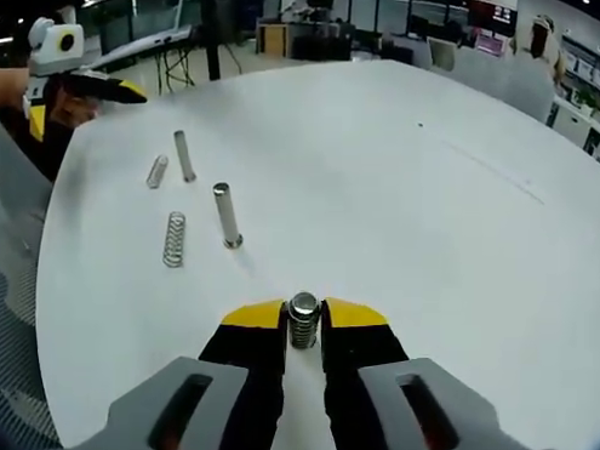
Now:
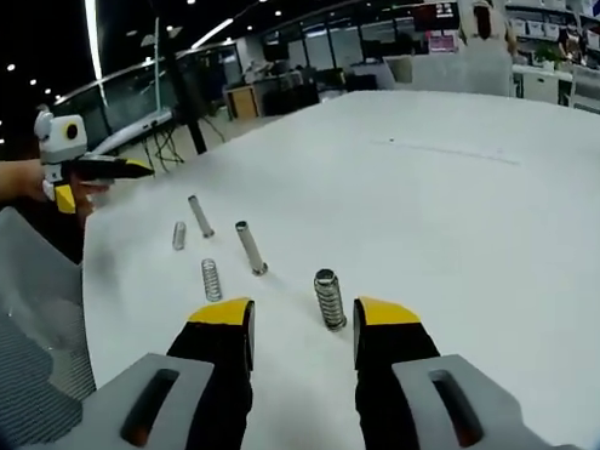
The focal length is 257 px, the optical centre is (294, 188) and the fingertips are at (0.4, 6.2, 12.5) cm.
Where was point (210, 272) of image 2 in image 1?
[177, 227]
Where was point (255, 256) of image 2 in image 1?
[230, 225]
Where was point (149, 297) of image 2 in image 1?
[106, 240]
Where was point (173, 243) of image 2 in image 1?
[149, 179]
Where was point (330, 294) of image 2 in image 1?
[307, 326]
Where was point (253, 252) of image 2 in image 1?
[229, 221]
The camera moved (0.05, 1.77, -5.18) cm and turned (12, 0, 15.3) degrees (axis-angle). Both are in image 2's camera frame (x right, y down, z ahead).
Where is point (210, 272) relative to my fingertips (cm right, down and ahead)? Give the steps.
Same point in image 1: (177, 227)
Lens distortion: small
With the camera's turn undone = (177, 227) rotated by (-12, 0, -15.3) degrees = (192, 317)
Disparity in y = 317 - 272 = 45 px
Pixels from centre = 317 - 188 = 129 px
Depth = (focal length * move down - pixels from centre * move ahead) / disparity = (257 * 1.77 - 129 * (-5.18)) / 45 = (454.89 - (-668.22)) / 45 = 1123.11 / 45 = 25.0 cm
Right of the camera ~ -8.8 cm
Down from the camera ~ 8.7 cm
From the fingertips = (right, down, depth) - fingertips = (-8.8, 8.7, 25.0) - (0.4, 6.2, 12.5) = (-9.2, 2.5, 12.5) cm
Between the fingers? no
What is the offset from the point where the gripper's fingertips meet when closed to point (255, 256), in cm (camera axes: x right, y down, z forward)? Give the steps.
Same point in image 1: (230, 225)
Lens distortion: small
With the camera's turn undone = (230, 225) rotated by (-12, 0, -15.3) degrees = (246, 299)
Disparity in y = 299 - 256 = 43 px
Pixels from centre = 299 - 188 = 111 px
Depth = (focal length * move down - pixels from centre * move ahead) / disparity = (257 * 1.77 - 111 * (-5.18)) / 43 = (454.89 - (-574.98)) / 43 = 1029.87 / 43 = 24.0 cm
Right of the camera ~ -3.8 cm
Down from the camera ~ 6.5 cm
From the fingertips = (right, down, depth) - fingertips = (-3.8, 6.5, 24.0) - (0.4, 6.2, 12.5) = (-4.2, 0.3, 11.5) cm
Between the fingers? no
